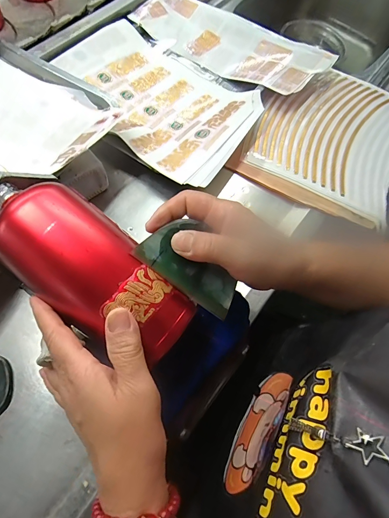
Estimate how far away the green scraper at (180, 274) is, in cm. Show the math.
Opposite edges: (137, 245), (227, 313)
Physical span ≈ 9.1 cm
Apparent span = sqrt((227 - 137)^2 + (313 - 245)^2) = 113 px
Focal length ≈ 320 px
Distance from the camera = focal length * physical span / apparent span = 320 * 9.1 / 113 = 25.8 cm
